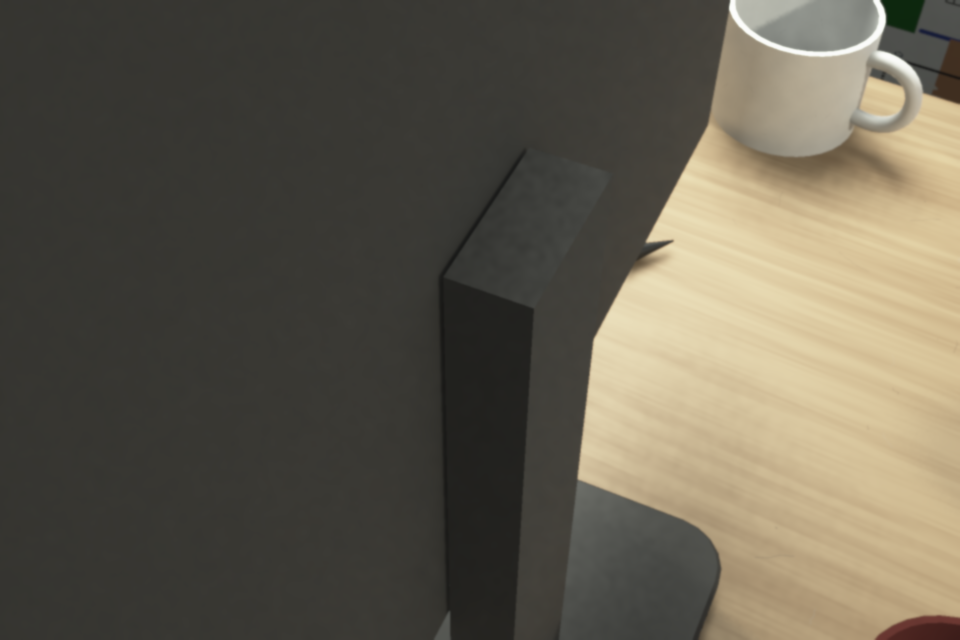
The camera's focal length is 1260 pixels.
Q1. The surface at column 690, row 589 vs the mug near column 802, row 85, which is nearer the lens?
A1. The surface at column 690, row 589.

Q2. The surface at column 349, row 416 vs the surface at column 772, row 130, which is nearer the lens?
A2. The surface at column 349, row 416.

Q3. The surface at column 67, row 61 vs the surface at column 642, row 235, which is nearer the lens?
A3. The surface at column 67, row 61.

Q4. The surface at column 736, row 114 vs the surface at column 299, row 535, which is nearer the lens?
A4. The surface at column 299, row 535.

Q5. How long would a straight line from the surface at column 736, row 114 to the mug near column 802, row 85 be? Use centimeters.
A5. ~5.0 cm.

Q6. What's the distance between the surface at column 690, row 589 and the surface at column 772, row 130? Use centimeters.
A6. ~31.8 cm.

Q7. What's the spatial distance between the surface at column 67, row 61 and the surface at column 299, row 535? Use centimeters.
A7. ~15.4 cm.

